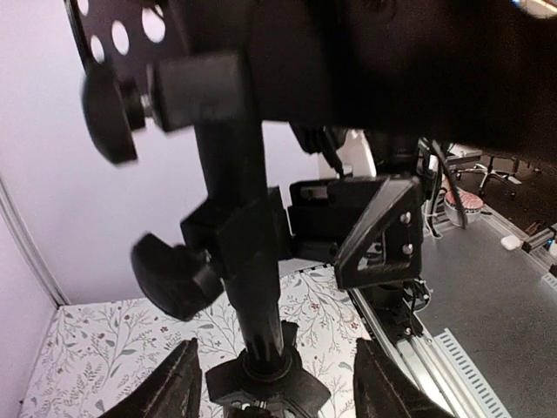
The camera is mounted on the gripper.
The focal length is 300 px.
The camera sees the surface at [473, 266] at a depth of 59.3 centimetres.
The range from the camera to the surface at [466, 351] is 41.4 centimetres.
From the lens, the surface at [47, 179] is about 49.7 centimetres away.
